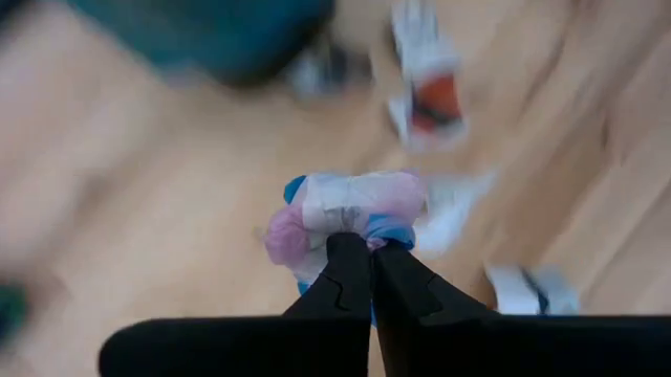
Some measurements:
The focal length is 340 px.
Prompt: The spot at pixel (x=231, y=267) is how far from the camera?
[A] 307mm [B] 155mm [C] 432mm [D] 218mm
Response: A

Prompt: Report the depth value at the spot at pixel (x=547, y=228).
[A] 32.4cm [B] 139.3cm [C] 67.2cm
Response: A

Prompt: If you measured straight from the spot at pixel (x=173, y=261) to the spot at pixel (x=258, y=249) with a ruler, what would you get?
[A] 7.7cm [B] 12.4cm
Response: A

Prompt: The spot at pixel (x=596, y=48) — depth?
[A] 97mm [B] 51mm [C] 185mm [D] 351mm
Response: D

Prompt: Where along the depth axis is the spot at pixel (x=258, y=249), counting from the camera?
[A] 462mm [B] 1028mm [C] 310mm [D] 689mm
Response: C

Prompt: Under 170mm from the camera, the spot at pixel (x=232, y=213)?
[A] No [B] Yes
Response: A

